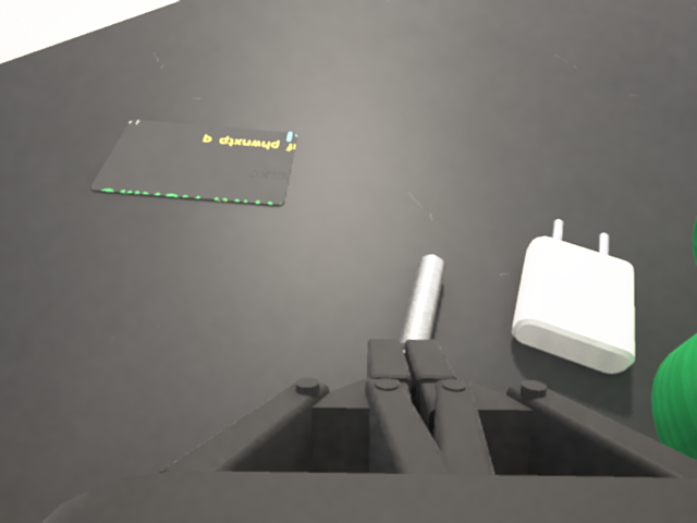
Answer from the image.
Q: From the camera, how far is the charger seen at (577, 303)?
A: 0.162 metres
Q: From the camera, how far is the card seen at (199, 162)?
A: 0.218 metres
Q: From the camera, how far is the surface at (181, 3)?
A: 0.327 metres
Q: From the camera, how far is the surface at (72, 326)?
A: 0.160 metres
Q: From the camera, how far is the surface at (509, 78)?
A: 0.290 metres
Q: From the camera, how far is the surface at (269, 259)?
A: 0.185 metres
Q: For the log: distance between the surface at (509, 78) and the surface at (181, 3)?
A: 0.235 metres
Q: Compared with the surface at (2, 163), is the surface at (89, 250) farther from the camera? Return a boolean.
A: false
